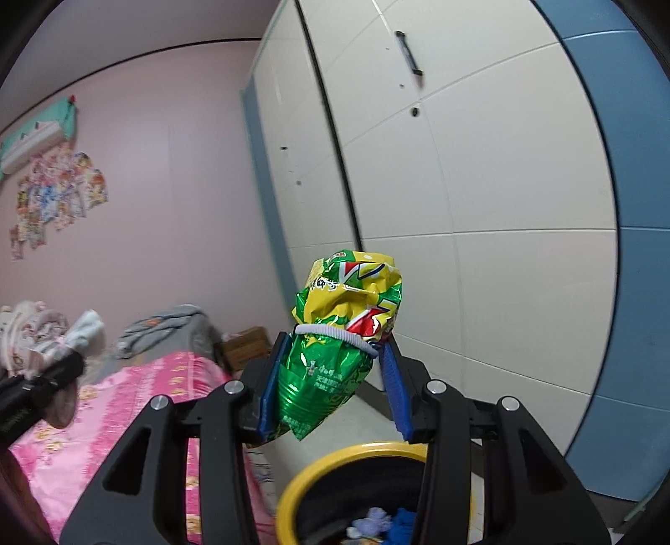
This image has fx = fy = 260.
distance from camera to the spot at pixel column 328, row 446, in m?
Approximately 0.961 m.
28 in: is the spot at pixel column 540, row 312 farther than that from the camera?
no
